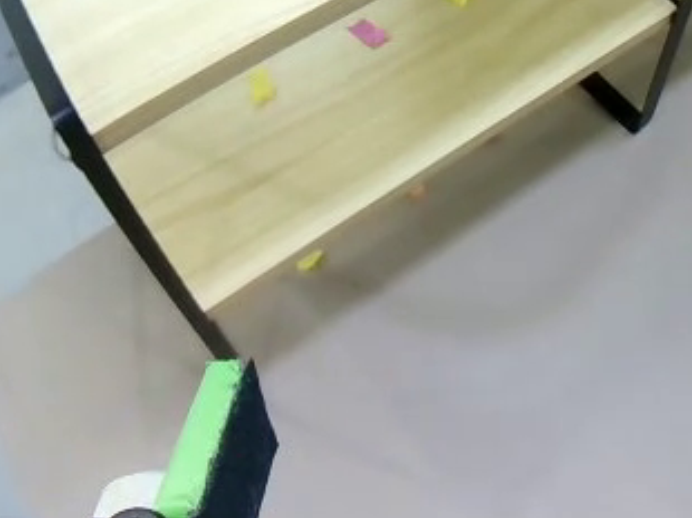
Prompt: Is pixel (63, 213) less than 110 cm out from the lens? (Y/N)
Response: N

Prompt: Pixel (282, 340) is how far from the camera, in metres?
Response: 0.633 m from the camera.

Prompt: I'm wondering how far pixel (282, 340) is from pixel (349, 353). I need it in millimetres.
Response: That's roughly 54 mm.

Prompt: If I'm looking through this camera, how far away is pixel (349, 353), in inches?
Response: About 24.6 in.

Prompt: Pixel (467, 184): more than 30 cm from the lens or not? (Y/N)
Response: Y

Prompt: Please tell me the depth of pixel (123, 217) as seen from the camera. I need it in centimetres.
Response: The depth is 35.7 cm.

